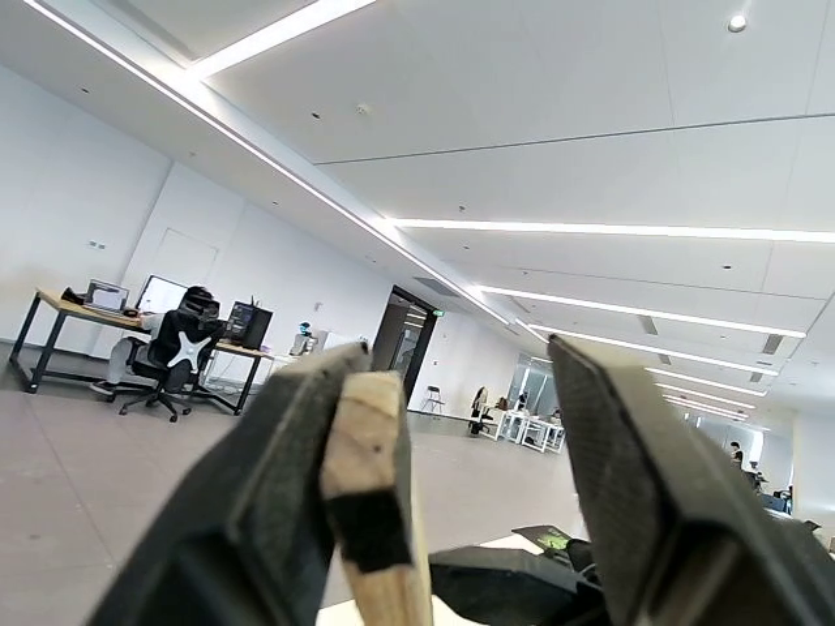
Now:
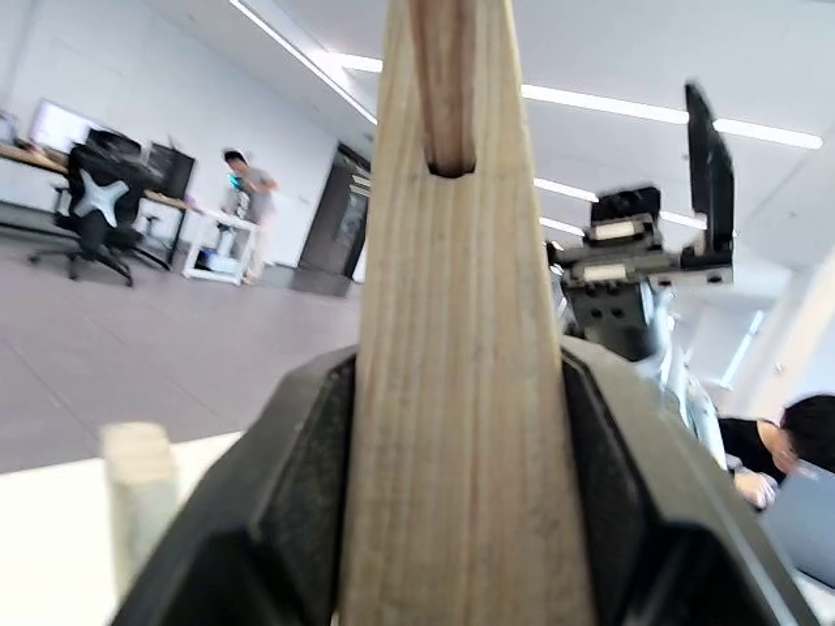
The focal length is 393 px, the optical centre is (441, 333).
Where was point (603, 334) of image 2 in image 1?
hidden
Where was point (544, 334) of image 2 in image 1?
moved
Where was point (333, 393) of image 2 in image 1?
on the gripper
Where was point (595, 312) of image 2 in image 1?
hidden
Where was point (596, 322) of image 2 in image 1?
hidden
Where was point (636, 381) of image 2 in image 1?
moved
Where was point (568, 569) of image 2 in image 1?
moved
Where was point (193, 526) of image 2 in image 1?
on the gripper
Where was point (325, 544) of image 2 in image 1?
on the gripper
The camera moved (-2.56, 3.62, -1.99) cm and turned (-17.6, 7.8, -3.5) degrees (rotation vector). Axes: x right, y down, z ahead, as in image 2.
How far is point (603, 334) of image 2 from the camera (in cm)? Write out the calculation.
Same point in image 1: hidden, so can't triangulate
Depth ≈ 24.5 cm
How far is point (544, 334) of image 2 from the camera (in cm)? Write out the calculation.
Same point in image 1: it moved, so can't triangulate
Depth ≈ 7.9 cm
